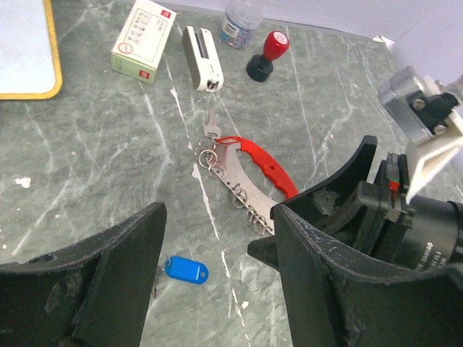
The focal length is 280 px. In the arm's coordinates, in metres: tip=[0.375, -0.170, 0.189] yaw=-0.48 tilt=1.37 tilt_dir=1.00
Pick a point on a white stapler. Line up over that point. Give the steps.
White stapler: at (206, 74)
Spot straight below the gripper: (164, 264)
Offset right in the image ≈ 0.023 m
Offset up in the image ≈ 0.251 m
Image right, in the arm's axes = (cos(yaw), sin(yaw)) = (cos(-0.48), sin(-0.48)) = (0.887, -0.462)
Image up, in the arm's axes = (-sin(yaw), cos(yaw)) = (0.462, 0.887)
Move = offset right * image right + offset up * image up = 0.023 * (0.887, -0.462) + 0.251 * (0.462, 0.887) = (0.136, 0.212) m
Target = tip + move = (0.375, -0.170) + (0.136, 0.212) = (0.511, 0.042) m
Length of the move = sqrt(0.136^2 + 0.212^2) = 0.252 m
Lined up before the move (within 0.02 m)? 0.252 >= 0.02, so no
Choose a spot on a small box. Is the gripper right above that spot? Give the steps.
Small box: at (137, 50)
Spot straight below the gripper: (164, 264)
Offset right in the image ≈ -0.069 m
Offset up in the image ≈ 0.243 m
Image right, in the arm's axes = (cos(yaw), sin(yaw)) = (cos(-0.48), sin(-0.48)) = (0.887, -0.462)
Image up, in the arm's axes = (-sin(yaw), cos(yaw)) = (0.462, 0.887)
Move = offset right * image right + offset up * image up = -0.069 * (0.887, -0.462) + 0.243 * (0.462, 0.887) = (0.051, 0.247) m
Target = tip + move = (0.375, -0.170) + (0.051, 0.247) = (0.426, 0.077) m
Length of the move = sqrt(0.051^2 + 0.247^2) = 0.252 m
Lined up (within 0.02 m)? 0.252 >= 0.02, so no
